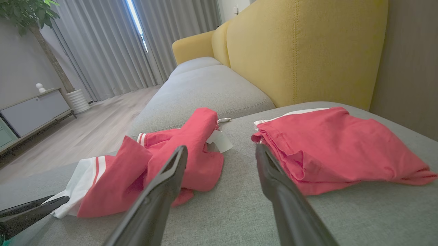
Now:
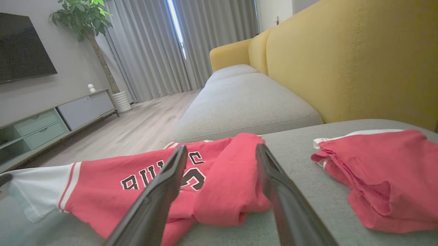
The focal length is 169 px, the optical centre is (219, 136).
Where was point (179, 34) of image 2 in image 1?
[138, 25]
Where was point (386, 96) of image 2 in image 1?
[325, 80]
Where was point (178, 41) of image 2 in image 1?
[137, 33]
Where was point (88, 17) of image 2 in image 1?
[29, 7]
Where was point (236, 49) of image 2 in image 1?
[199, 41]
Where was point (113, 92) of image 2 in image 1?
[67, 91]
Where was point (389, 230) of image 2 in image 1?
[306, 193]
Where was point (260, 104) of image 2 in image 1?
[218, 95]
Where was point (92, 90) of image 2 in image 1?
[41, 90]
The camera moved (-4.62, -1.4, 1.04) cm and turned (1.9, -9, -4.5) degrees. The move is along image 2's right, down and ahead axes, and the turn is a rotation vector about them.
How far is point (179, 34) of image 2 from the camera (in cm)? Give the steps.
Match in image 1: (138, 25)
Lens distortion: small
Without the rotation = (138, 25) rotated by (-1.9, 9, 4.5) degrees = (178, 34)
Disparity in x = 178 − 179 = -1 px, too small to triangulate
Estimated depth ≈ 322.7 cm
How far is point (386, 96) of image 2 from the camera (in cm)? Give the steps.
Match in image 1: (325, 80)
Lens distortion: too large to triangulate
Estimated depth ≈ 43.7 cm
